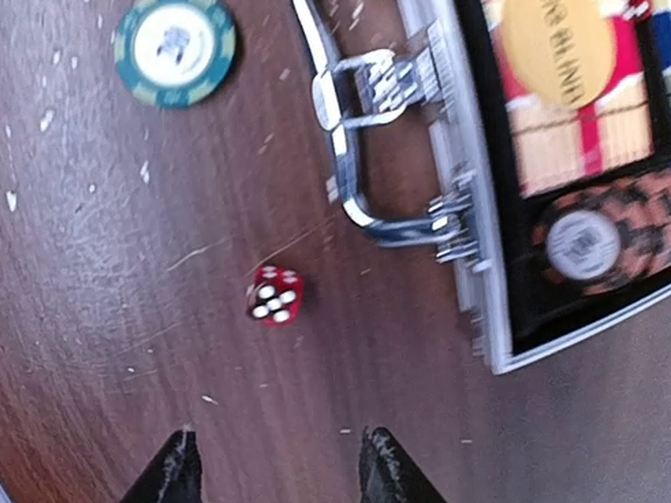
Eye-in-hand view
gripper to the small red die located at <275, 294> move?? left right up down fwd back
(Unit: cm)
Answer: Left: 0.2 centimetres, up: 0.0 centimetres and forward: 6.1 centimetres.
the move, not forward, that aims the claw at the green chip located at <175, 43>, in cm?
Answer: Left: 3.4 centimetres and up: 7.7 centimetres.
Would the green chip located at <175, 43> remain out ahead of the end effector after it moves 4.7 centimetres forward?
Answer: Yep.
